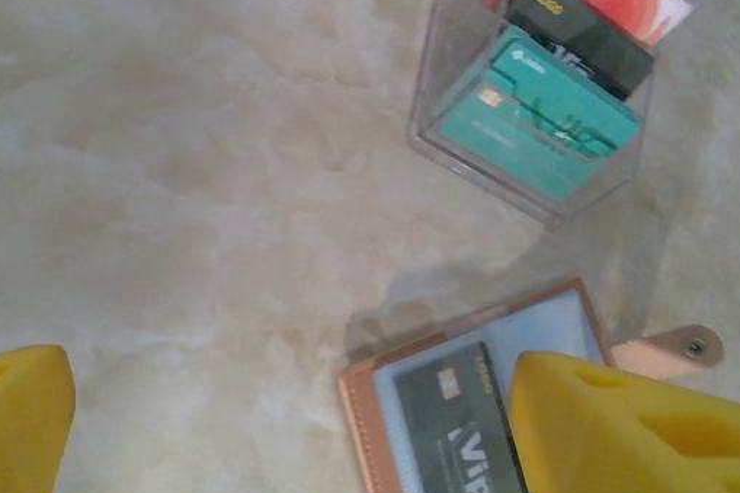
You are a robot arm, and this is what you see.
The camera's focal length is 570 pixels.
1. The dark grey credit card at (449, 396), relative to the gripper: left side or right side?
Right.
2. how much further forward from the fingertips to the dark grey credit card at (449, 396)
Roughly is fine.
Approx. 10 centimeters.
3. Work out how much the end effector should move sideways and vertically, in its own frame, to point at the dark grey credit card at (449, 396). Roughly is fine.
Right: 7 centimeters, down: 11 centimeters.
